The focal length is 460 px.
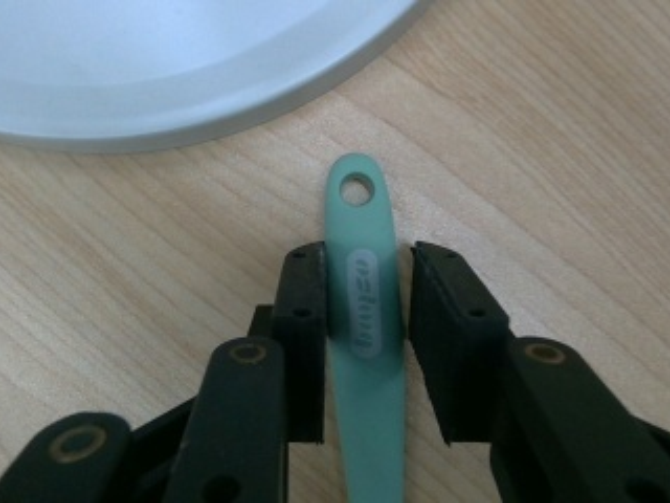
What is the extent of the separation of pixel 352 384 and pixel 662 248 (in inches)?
3.42

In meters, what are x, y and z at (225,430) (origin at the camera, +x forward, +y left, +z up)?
(0.053, 0.013, -0.021)

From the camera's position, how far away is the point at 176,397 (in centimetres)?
11.4

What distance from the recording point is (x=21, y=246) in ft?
0.370

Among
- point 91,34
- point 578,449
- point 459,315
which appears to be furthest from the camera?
point 91,34

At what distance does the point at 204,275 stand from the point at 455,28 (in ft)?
0.289

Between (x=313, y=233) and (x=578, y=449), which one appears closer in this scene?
(x=578, y=449)

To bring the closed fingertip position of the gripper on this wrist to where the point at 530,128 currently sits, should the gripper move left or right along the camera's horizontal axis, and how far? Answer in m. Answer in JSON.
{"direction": "right", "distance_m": 0.041}

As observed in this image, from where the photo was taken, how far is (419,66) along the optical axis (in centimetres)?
11.3

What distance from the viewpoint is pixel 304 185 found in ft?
0.372

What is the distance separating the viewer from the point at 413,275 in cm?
9.2

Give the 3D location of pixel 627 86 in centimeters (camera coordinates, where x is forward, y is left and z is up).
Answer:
(11.4, -7.3, 4.1)

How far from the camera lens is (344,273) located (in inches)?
3.59

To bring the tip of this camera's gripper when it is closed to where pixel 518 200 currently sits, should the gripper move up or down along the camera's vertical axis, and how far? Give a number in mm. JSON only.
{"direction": "up", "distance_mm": 19}

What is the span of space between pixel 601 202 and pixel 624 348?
37 mm

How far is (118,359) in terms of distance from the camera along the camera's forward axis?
113mm

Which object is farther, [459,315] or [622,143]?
[622,143]

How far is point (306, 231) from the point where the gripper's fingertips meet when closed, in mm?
19

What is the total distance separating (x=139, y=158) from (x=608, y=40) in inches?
4.76

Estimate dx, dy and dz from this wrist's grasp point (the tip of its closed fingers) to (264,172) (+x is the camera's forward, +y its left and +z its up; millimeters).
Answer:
(1, 26, 26)

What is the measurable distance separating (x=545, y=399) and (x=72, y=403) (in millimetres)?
110

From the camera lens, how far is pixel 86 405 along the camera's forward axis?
0.372 feet

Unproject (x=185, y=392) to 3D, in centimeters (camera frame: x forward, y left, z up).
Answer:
(11.4, 3.8, -3.5)

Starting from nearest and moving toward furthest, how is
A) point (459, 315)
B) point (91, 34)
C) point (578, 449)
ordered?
point (578, 449) → point (459, 315) → point (91, 34)

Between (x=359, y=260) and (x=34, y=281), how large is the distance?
0.083 meters

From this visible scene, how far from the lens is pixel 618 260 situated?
114 millimetres
